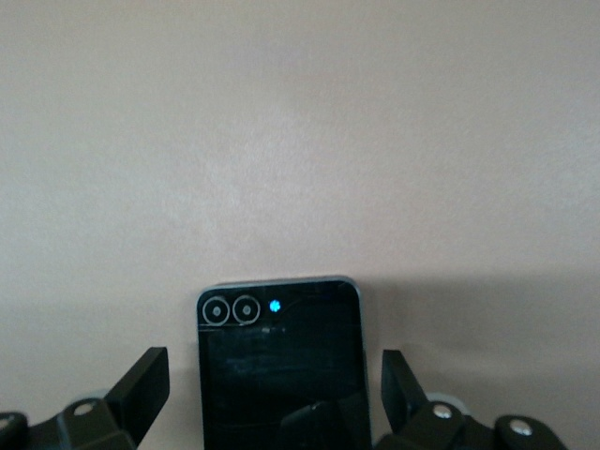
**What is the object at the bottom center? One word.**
Phone

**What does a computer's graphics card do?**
It processes and renders the images shown on the screen.

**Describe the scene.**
A dark, glossy phone with two round camera lenses and a small glowing blue-white light sits at the bottom of the view, between two black gripper fingers. Behind it is a plain beige surface with soft shadows.

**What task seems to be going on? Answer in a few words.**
Gripping a phone

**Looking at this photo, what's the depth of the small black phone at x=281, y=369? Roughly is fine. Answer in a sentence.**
The small black phone at x=281, y=369 sits about 6 inches away.

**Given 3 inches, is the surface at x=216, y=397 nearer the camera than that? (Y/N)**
N

